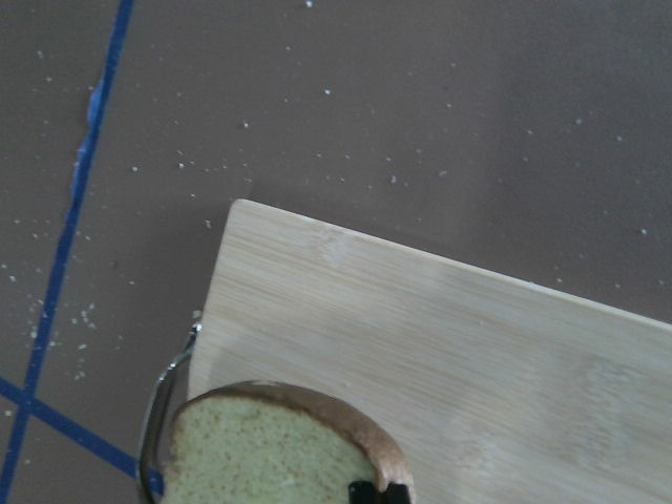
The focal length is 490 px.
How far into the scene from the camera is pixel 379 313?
19.7 centimetres

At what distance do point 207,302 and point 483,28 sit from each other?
0.17 metres

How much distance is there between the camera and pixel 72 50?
28.0 centimetres

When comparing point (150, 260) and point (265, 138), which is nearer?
point (265, 138)

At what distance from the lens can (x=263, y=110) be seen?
236 mm

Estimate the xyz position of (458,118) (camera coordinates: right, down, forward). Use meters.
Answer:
(0.051, -0.056, 0.204)

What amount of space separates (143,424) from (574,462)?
0.20m

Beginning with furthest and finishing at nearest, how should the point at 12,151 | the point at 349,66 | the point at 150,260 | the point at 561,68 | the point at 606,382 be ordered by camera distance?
1. the point at 12,151
2. the point at 150,260
3. the point at 349,66
4. the point at 561,68
5. the point at 606,382

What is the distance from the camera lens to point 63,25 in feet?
0.93

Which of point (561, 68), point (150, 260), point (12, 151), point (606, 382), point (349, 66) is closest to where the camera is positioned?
point (606, 382)

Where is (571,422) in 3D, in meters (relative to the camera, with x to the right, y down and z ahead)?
(0.083, 0.061, 0.172)

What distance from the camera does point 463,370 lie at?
185mm

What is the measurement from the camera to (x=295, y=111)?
0.755 ft

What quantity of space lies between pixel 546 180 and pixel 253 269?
12.8 centimetres

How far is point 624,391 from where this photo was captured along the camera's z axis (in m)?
0.17

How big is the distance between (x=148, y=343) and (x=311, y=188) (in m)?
0.12

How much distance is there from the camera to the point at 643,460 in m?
0.17

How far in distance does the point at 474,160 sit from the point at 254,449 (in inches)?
5.49

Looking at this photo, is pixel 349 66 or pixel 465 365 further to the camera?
pixel 349 66

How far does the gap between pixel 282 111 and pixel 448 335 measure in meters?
0.13

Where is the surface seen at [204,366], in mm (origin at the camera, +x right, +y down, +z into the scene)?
(-62, 54, 225)

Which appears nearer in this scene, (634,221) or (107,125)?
(634,221)

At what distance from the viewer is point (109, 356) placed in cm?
26.6
